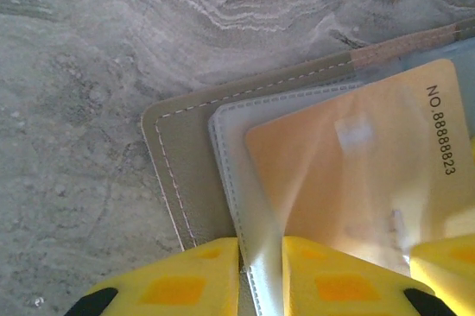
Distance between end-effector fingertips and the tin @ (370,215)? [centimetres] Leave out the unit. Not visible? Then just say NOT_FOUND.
NOT_FOUND

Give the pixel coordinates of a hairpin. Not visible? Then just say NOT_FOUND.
NOT_FOUND

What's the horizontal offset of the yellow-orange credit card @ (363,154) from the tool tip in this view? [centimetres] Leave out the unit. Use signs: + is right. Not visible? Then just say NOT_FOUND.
+2.9

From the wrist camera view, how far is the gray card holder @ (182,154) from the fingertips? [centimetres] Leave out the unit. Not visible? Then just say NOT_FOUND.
3.5

